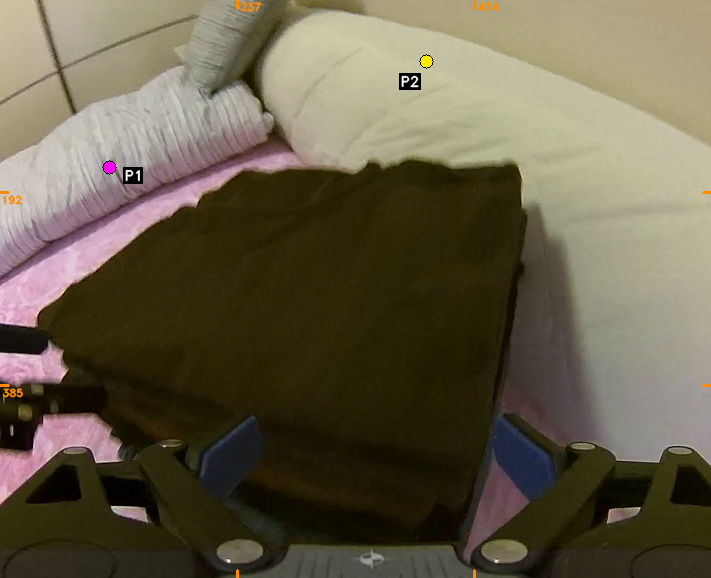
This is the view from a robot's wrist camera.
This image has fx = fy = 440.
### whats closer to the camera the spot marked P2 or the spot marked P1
The spot marked P2.

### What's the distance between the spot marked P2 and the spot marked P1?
Roughly 65.1 centimeters.

